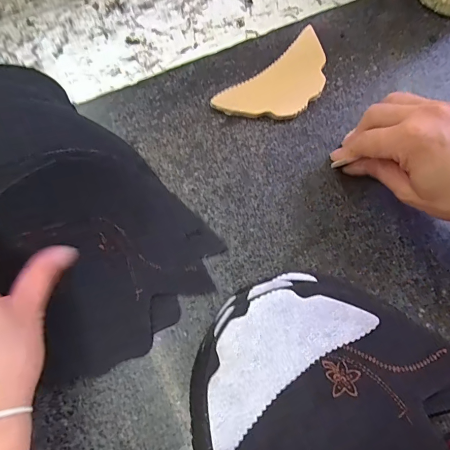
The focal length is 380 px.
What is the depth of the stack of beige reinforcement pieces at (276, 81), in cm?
37.0
